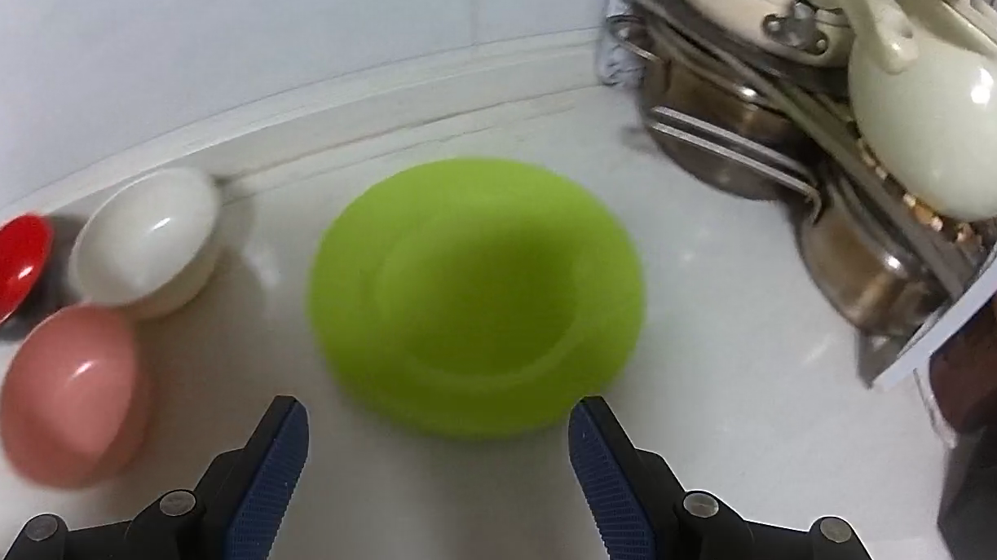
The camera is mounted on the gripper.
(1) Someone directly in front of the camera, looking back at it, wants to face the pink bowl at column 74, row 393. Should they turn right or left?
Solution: Right
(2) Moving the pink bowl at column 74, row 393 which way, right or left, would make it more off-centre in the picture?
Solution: Left
